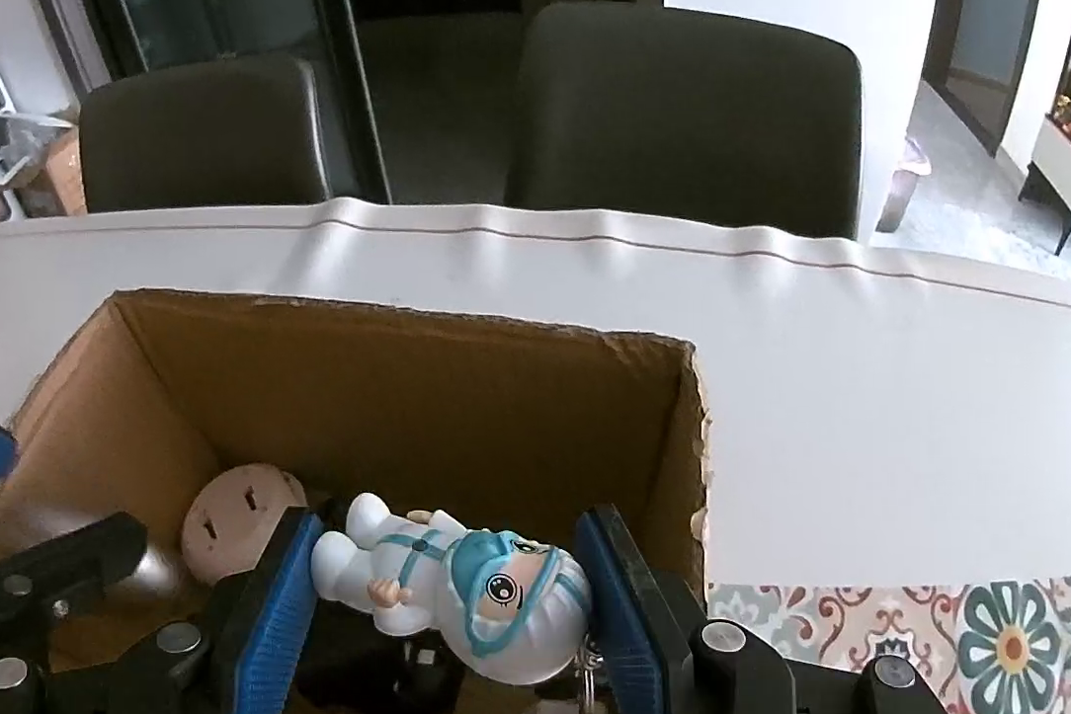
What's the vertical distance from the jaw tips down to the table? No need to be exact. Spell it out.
Seventeen centimetres.
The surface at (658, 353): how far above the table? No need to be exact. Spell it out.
Fifteen centimetres.
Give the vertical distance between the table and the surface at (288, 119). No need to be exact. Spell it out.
Six centimetres.
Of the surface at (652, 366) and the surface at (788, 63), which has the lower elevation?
The surface at (788, 63).
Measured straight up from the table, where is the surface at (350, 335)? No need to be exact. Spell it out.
Fifteen centimetres.
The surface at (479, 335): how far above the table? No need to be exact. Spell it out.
Fifteen centimetres.
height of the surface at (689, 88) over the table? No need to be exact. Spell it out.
Three centimetres.
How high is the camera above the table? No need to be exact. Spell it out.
Twenty-nine centimetres.
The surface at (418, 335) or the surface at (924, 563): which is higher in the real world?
The surface at (418, 335).
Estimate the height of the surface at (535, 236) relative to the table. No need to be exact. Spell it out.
Zero centimetres.
